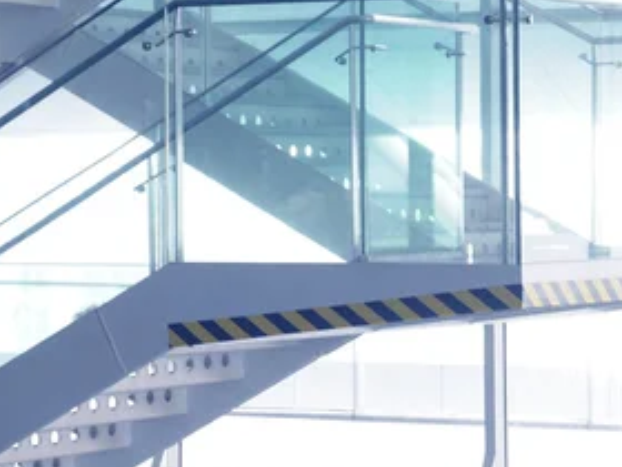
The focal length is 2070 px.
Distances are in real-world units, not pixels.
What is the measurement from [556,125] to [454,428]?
540 cm

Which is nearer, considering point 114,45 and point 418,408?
point 114,45

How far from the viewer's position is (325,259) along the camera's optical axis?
7.56 meters

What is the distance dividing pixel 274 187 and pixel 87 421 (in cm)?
205

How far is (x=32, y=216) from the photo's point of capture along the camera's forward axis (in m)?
8.23

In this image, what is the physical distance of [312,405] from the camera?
46.0ft

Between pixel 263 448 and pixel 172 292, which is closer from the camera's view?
pixel 172 292

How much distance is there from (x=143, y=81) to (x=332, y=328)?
1204 millimetres

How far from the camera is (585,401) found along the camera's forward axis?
12.7 meters

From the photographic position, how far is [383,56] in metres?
7.54

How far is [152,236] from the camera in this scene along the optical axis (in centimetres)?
785

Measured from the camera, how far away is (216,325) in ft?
25.3

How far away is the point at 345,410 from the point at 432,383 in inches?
33.1

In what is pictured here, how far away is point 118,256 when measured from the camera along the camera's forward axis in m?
7.93

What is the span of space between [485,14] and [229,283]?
1.37 metres

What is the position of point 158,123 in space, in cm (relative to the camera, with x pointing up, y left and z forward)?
(42, 58, 782)

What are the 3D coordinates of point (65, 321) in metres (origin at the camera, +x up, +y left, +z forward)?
(-0.35, 0.97, 8.16)

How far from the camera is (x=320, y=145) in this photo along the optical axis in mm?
7540

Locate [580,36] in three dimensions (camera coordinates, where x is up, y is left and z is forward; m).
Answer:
(0.76, -1.05, 7.98)

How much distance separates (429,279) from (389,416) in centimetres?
612

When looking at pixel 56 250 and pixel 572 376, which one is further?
pixel 572 376
